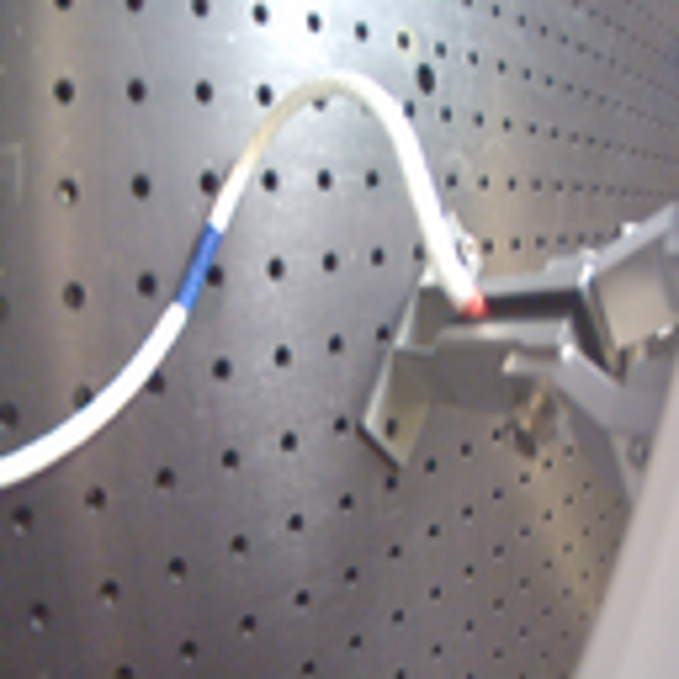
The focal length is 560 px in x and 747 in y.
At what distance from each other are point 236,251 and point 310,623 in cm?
11.5

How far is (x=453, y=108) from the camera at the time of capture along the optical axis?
260 millimetres

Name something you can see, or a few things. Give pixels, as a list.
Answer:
- blue band (204, 262)
- clip (437, 384)

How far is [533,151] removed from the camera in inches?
11.87

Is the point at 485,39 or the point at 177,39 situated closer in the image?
the point at 177,39

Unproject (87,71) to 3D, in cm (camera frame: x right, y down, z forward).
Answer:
(-8.2, -6.6, 15.8)

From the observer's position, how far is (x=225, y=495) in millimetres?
193

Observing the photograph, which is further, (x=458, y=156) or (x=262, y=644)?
(x=458, y=156)

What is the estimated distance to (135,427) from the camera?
0.567ft

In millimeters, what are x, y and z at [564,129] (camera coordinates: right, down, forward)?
(139, -101, 324)

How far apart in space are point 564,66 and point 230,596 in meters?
0.306

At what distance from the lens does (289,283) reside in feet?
0.681

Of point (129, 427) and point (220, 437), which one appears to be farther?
point (220, 437)

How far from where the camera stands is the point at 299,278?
0.689ft

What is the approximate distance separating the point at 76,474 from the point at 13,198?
0.067 meters

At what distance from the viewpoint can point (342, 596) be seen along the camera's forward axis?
22.6 cm

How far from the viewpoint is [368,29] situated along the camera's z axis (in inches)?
8.95

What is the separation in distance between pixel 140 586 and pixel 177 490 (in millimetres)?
28
